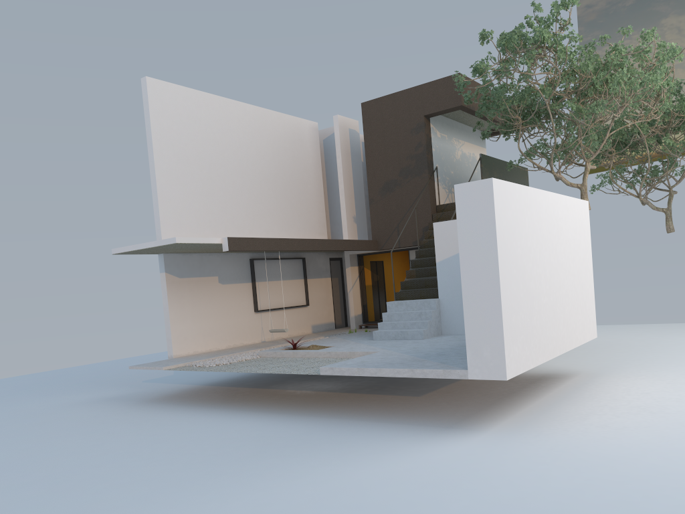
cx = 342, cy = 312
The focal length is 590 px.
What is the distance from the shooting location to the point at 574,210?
947cm

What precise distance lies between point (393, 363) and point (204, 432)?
2855 millimetres

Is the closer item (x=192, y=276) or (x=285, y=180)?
(x=192, y=276)

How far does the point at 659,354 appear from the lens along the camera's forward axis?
11.9 m

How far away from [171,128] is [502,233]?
27.4 feet

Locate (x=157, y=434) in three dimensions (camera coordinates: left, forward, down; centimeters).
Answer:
(267, 852, 175)

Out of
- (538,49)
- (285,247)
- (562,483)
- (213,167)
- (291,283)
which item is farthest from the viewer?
(291,283)

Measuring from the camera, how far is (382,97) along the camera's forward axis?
1465 centimetres

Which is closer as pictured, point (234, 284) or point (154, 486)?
point (154, 486)

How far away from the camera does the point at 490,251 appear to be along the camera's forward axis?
690 centimetres

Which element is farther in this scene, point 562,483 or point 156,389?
point 156,389

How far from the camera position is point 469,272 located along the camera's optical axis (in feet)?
23.2

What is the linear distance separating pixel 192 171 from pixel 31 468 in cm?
760

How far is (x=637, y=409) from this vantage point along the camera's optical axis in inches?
300

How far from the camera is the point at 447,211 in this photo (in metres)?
14.2

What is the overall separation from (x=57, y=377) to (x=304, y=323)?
732 cm

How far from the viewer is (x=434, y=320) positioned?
11.6 meters

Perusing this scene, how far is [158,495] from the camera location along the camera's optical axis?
229 inches

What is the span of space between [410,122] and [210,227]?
542cm

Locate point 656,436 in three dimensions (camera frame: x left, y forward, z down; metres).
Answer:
(-3.40, 6.40, 1.33)

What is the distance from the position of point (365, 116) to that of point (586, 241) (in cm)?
722

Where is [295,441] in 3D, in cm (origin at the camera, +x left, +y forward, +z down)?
(60, 745, 162)

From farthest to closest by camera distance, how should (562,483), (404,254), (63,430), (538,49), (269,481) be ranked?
(404,254) → (538,49) → (63,430) → (269,481) → (562,483)
